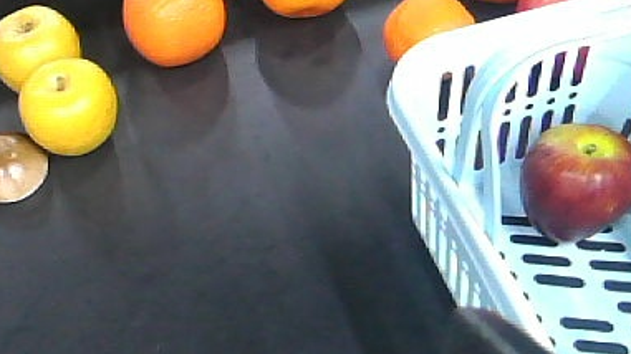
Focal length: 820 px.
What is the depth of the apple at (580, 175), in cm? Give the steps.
True size: about 7.9 cm
Opposite edges: (533, 223), (619, 136)
Size in pixels = sqrt((619 - 533)^2 + (223 - 136)^2) = 122 px
Distance = focal length * true size / size in pixels = 820 * 7.9 / 122 = 53.1 cm
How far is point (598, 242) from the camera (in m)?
0.583
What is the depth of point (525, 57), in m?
0.402
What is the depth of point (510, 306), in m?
0.398
